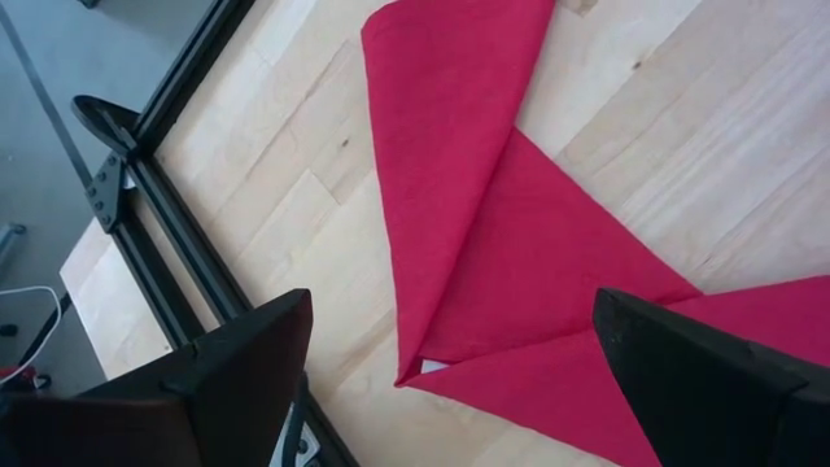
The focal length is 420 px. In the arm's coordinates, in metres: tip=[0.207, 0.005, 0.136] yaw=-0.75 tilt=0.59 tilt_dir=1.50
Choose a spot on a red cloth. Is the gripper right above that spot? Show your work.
Red cloth: pixel (509, 244)
Going straight down, the gripper lands at: (536, 293)
Gap right in the picture: about -0.015 m
Gap up in the picture: about 0.030 m
Picture right, in the arm's axes = (cos(yaw), sin(yaw)) = (cos(-0.75), sin(-0.75)) = (0.732, -0.682)
Picture up, in the arm's axes = (-sin(yaw), cos(yaw)) = (0.682, 0.732)
Move = gap right * picture right + gap up * picture up = -0.015 * (0.732, -0.682) + 0.030 * (0.682, 0.732) = (0.009, 0.032) m
New position = tip + move = (0.207, 0.005) + (0.009, 0.032) = (0.216, 0.037) m
Distance to move = sqrt(0.009^2 + 0.032^2) = 0.033 m
Lined up (within 0.02 m)? 0.033 >= 0.02, so no
